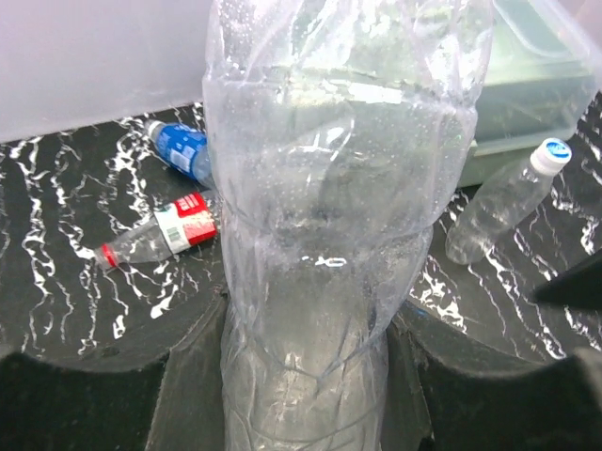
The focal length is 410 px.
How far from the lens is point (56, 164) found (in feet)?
2.01

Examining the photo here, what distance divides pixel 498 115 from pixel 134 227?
49.4 centimetres

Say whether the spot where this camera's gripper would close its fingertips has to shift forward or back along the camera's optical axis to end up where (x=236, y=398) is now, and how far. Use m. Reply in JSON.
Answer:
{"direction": "back", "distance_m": 0.048}

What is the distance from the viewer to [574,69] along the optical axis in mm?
462

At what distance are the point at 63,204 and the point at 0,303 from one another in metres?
0.15

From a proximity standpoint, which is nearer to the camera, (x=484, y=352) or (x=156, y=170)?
(x=484, y=352)

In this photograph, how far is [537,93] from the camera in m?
0.47

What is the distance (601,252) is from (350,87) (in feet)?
0.89

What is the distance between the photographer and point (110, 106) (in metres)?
0.65

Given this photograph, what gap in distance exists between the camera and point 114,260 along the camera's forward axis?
0.51m

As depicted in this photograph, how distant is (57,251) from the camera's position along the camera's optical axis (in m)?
0.54

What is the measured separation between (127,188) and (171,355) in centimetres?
57.9

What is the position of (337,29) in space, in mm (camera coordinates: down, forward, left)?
(-34, 70, -6)

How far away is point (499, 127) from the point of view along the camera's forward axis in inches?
19.61

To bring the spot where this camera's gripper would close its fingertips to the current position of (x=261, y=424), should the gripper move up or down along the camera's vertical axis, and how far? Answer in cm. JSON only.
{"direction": "down", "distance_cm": 2.9}

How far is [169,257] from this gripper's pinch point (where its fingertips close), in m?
0.43

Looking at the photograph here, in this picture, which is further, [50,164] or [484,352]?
[50,164]

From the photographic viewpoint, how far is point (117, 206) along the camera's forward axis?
0.58 metres

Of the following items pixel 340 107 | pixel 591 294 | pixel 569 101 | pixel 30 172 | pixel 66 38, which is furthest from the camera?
pixel 30 172

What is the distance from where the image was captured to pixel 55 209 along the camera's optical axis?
1.890 feet

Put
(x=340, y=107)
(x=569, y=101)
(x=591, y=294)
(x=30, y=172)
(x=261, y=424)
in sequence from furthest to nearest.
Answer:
(x=30, y=172) > (x=569, y=101) > (x=591, y=294) > (x=261, y=424) > (x=340, y=107)

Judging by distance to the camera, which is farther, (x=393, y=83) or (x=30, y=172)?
(x=30, y=172)

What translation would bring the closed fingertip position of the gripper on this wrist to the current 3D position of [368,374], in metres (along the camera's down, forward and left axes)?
(0.016, -0.054, -0.015)

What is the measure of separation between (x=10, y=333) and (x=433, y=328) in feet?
1.83

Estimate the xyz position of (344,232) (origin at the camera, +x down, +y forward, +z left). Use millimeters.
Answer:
(1, 77, -8)

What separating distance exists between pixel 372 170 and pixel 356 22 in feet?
0.08

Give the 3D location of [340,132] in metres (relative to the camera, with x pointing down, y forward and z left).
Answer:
(-0.016, 0.071, -0.007)
